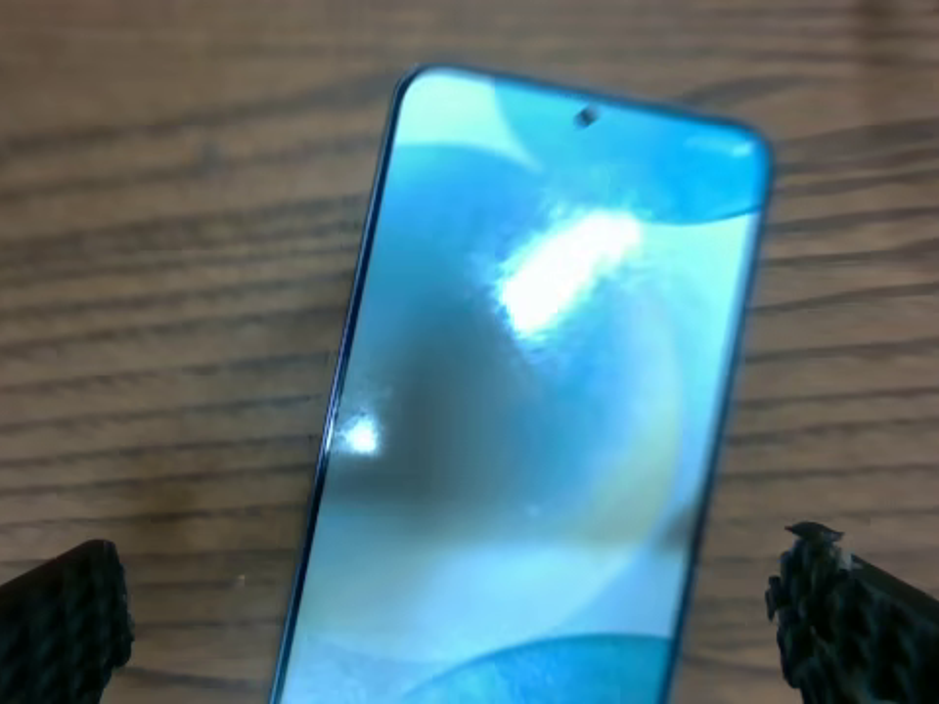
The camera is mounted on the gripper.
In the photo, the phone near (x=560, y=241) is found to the right of the gripper.
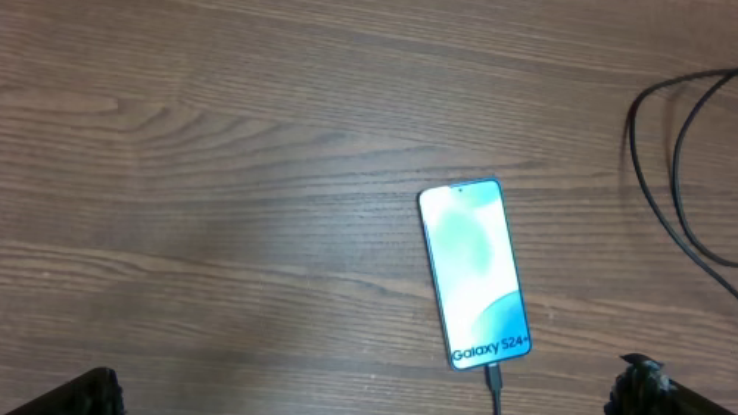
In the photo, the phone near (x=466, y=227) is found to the right of the gripper.
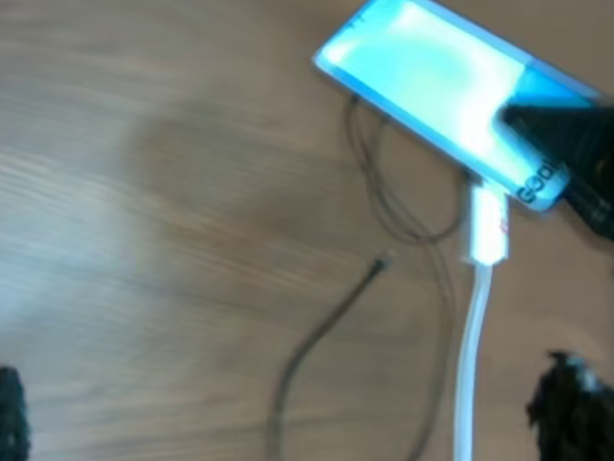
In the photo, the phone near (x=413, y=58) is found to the right of the gripper.
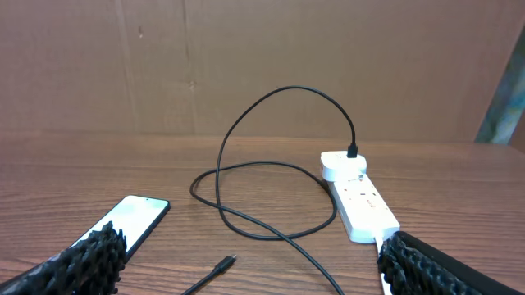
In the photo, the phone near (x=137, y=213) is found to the left of the gripper.
